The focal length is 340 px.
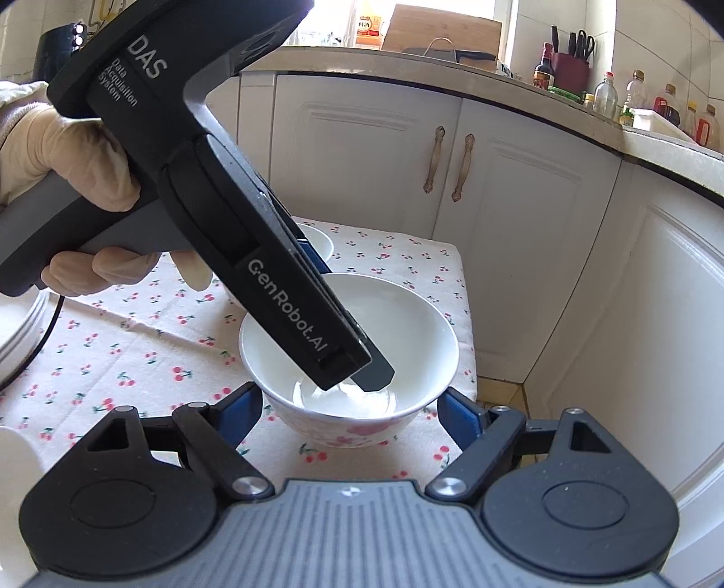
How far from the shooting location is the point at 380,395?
174mm

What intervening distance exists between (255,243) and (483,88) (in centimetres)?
60.0

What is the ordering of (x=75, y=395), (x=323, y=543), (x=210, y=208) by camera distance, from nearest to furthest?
(x=323, y=543) → (x=210, y=208) → (x=75, y=395)

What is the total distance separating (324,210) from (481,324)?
0.468m

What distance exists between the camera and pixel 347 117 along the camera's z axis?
0.593 m

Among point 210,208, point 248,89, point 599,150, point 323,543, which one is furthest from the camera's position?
point 248,89

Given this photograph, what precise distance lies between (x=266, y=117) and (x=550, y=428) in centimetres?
73.9

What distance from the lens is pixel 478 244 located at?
0.686m

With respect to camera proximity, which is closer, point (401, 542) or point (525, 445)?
point (401, 542)

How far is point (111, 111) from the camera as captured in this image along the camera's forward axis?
2.53 inches

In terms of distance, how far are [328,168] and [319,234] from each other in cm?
42.1

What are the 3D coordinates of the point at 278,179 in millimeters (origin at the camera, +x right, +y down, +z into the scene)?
(-164, -291, 698)

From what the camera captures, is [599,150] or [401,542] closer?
[401,542]

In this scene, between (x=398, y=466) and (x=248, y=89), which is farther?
(x=248, y=89)

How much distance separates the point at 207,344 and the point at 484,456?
0.233m

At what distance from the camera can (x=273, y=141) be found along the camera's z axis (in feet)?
2.125

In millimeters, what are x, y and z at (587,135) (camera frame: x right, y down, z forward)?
(443, -332, 456)

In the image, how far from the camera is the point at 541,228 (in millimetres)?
629

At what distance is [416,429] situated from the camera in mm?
207

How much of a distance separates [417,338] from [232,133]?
700mm

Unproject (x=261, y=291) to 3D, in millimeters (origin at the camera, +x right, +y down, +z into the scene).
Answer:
(-23, -5, 83)

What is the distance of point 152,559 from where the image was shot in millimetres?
33

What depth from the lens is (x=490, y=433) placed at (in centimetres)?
8.0
